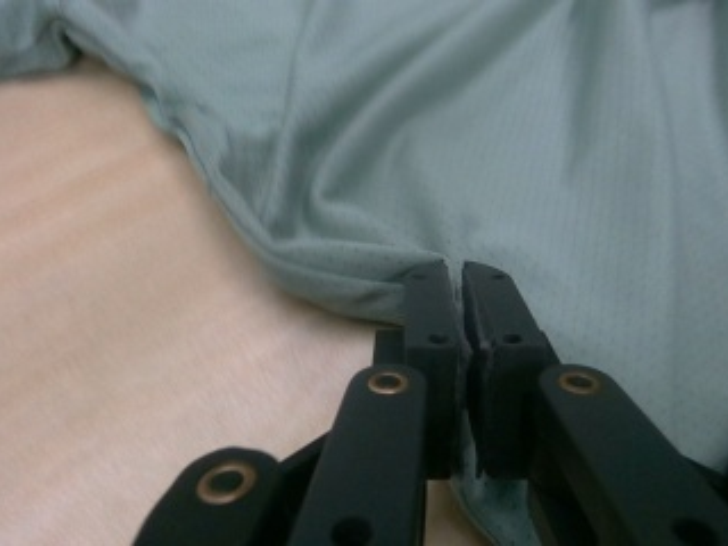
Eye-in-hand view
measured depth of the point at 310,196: 11.8 cm.
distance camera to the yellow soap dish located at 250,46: Not visible.
